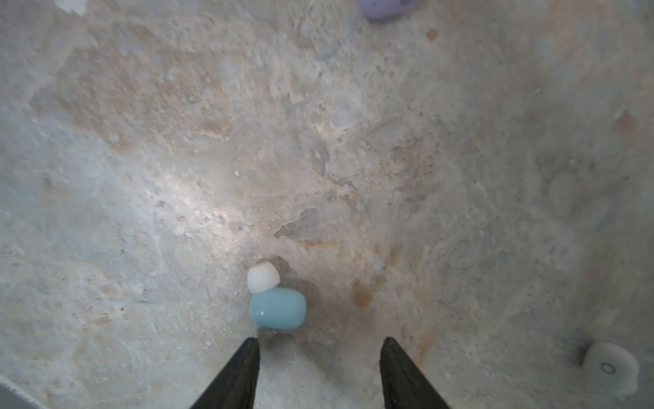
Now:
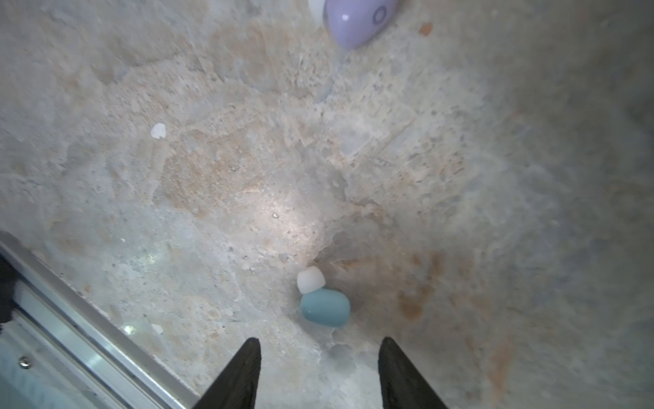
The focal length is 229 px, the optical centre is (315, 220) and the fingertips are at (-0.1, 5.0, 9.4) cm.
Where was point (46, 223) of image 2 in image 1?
out of view
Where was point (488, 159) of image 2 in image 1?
[451, 169]
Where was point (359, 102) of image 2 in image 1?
[360, 77]
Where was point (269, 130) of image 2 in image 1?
[254, 69]
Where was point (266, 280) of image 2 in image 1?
[205, 252]
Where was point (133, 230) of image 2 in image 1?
out of view
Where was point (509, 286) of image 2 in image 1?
[442, 282]
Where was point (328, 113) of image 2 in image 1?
[327, 76]
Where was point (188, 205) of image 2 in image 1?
[102, 128]
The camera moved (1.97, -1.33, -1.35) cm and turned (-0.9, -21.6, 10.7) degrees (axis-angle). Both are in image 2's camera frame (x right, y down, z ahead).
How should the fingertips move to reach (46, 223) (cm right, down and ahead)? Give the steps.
Match in image 1: out of view, so can't triangulate
Depth ≈ 14.8 cm
Right of the camera ≈ -17.4 cm
Down from the camera ≈ 0.0 cm
Offset = (right, down, depth) − fingertips = (-17.4, 0.0, 14.8) − (-0.1, 5.0, 9.4) = (-17.3, -5.0, 5.4) cm
Is that point where the fingertips would close? no
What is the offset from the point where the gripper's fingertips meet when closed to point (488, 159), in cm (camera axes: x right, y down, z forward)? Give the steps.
Match in image 1: (451, 169)
Lens distortion: small
Without the rotation = (451, 169) rotated by (0.9, 21.6, -10.7) degrees = (592, 100)
Shift in x = 592 − 488 = 104 px
Pixels from centre = 592 − 315 = 277 px
Depth = (focal length × move right − pixels from centre × move ahead) / shift = (229 × 1.97 − 277 × (-1.35)) / 104 = (451.13 − (-373.95)) / 104 = 825.08 / 104 = 7.9 cm
Right of the camera = (x − centre x) × depth / focal length = (488 − 315) × 7.9 / 229 = 6.0 cm
Down from the camera = (y − centre y) × depth / focal length = (159 − 220) × 7.9 / 229 = -2.1 cm
Offset = (right, down, depth) − fingertips = (6.0, -2.1, 7.9) − (-0.1, 5.0, 9.4) = (6.1, -7.1, -1.5) cm
Is that point where the fingertips would close? no
